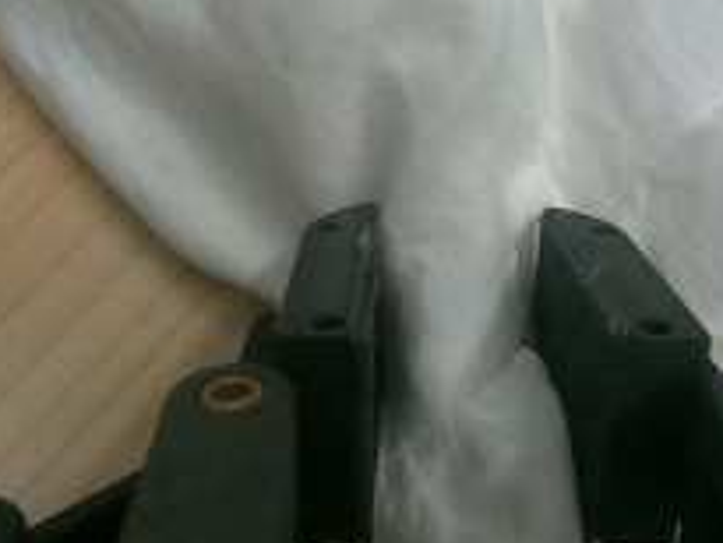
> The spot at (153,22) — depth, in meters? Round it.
Close to 0.12 meters.
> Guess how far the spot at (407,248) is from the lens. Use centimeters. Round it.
It's about 11 centimeters away.
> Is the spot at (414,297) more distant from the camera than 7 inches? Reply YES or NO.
NO
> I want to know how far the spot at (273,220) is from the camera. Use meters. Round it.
0.12 meters or so.
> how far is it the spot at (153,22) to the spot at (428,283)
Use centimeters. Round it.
roughly 6 centimeters
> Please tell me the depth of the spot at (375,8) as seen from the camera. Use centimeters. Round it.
It's 12 centimeters away.
